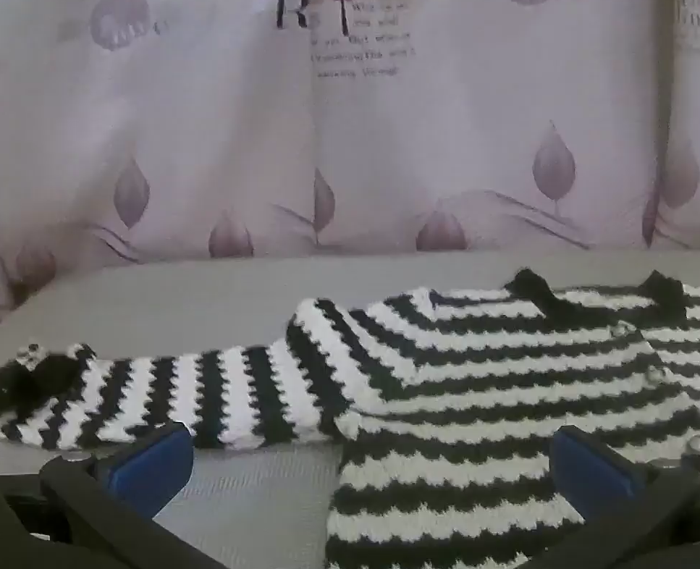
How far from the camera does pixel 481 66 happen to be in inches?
21.35

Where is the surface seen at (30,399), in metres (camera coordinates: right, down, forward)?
(-0.248, 0.087, 0.357)

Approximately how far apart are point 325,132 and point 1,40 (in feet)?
1.344

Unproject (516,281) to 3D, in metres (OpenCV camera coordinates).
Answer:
(0.159, -0.003, 0.497)

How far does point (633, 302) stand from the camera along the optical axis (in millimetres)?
457

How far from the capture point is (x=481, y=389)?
1.195 ft

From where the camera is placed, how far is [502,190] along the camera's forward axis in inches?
23.80

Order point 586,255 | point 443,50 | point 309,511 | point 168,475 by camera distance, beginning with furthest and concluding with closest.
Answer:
point 586,255 > point 443,50 > point 309,511 > point 168,475

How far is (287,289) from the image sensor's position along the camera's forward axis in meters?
0.554

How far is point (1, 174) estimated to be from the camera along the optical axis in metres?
0.557

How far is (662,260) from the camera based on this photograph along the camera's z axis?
574 mm

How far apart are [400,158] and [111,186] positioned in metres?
0.360

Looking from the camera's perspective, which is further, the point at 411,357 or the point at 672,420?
the point at 411,357

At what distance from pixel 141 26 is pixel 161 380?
41.4cm

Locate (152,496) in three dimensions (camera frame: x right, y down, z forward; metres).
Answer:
(-0.045, 0.047, 0.108)

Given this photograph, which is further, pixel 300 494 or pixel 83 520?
pixel 300 494

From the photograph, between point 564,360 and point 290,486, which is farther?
point 564,360

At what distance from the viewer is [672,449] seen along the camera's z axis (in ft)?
0.901

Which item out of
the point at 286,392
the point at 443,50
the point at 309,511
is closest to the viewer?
the point at 309,511

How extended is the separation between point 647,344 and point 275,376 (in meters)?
0.295

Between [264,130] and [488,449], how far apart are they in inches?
17.14

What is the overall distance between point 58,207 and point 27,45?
21.1 centimetres

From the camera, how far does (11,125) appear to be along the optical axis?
53.7 cm
